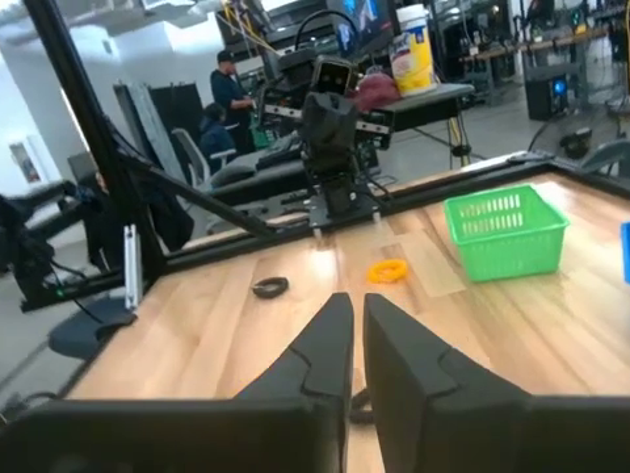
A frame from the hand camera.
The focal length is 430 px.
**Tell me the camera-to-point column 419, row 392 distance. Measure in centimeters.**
Point column 419, row 392 sits about 6 centimetres away.

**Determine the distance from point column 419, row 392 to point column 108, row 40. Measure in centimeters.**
About 551 centimetres.

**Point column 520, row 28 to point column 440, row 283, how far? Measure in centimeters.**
Looks like 539 centimetres.

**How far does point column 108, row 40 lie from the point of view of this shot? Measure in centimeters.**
Point column 108, row 40 sits about 460 centimetres away.

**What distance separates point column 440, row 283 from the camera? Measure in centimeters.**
Around 49 centimetres.

